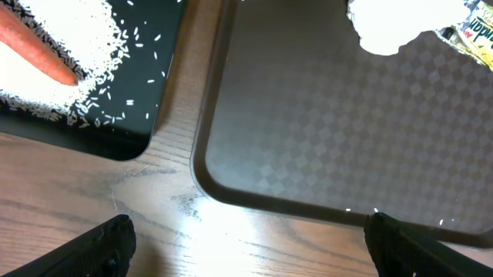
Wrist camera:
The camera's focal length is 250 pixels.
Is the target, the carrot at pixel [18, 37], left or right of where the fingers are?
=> Confirmed: left.
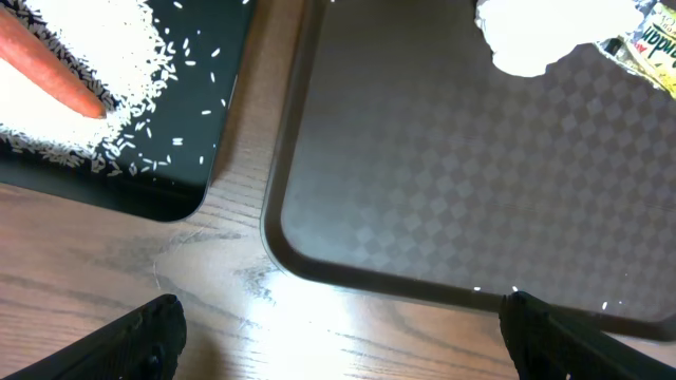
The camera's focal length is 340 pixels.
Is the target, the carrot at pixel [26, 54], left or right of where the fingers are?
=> Confirmed: left.
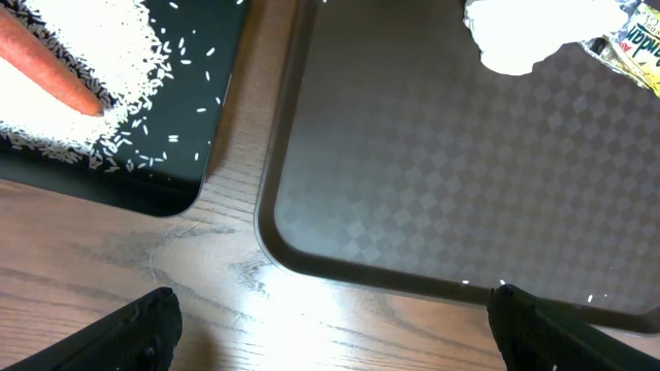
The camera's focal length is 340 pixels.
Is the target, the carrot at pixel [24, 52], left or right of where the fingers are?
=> Confirmed: left.
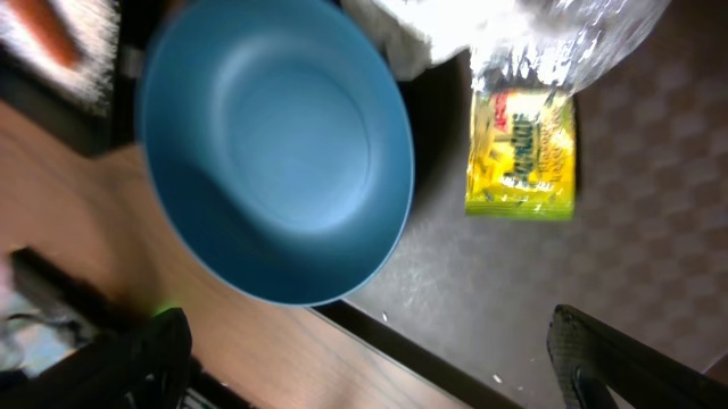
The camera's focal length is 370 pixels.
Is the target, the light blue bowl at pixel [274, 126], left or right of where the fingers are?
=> Confirmed: left.
